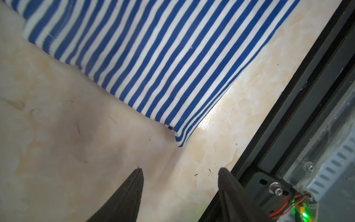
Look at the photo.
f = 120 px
For a student exercise: find the displacement, in the gripper frame, from the fingertips to the black frame rail @ (288, 114). I need it in meters.
Answer: 0.129 meters right, 0.014 meters up and 0.063 meters forward from the fingertips.
